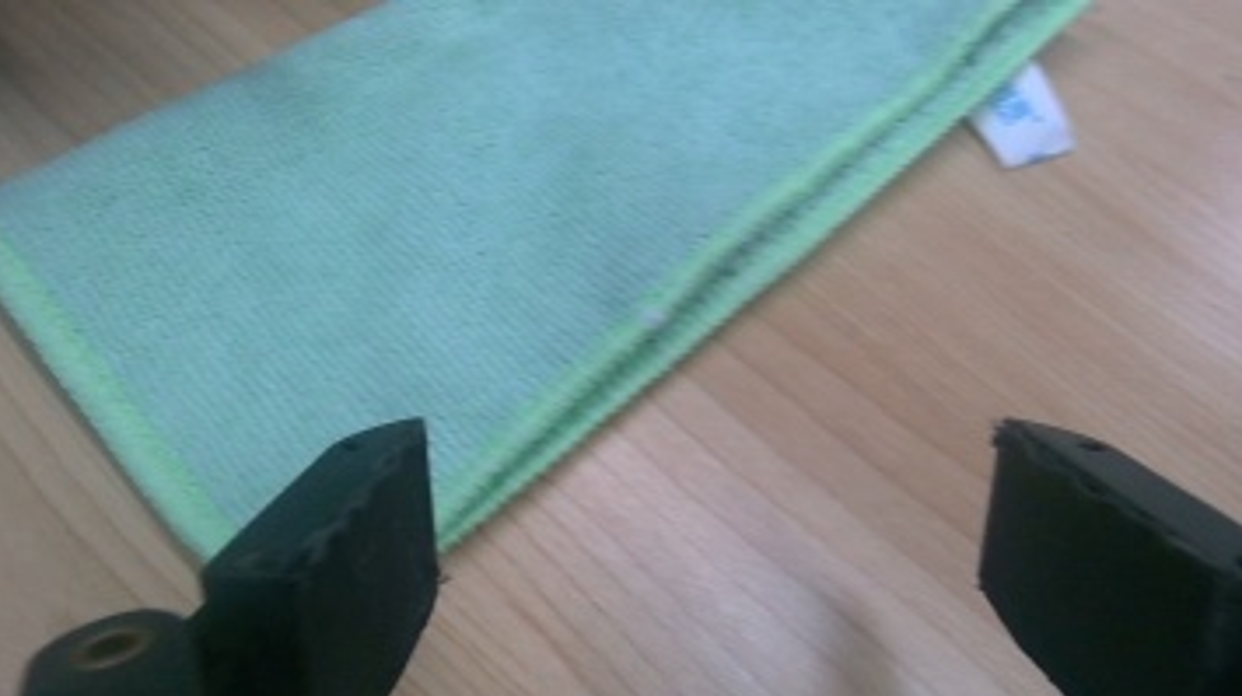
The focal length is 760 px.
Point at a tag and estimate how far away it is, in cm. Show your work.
Pixel: (1023, 120)
Opposite edges: (1002, 89), (1049, 159)
Size in pixels = sqrt((1049 - 1002)^2 + (159 - 89)^2) = 84 px
True size: about 2.2 cm
Distance from the camera = focal length * true size / size in pixels = 760 * 2.2 / 84 = 19.9 cm
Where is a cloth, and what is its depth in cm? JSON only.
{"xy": [481, 225], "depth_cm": 16.7}
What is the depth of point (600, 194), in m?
0.170
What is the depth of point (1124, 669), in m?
0.074
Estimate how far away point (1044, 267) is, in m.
0.168
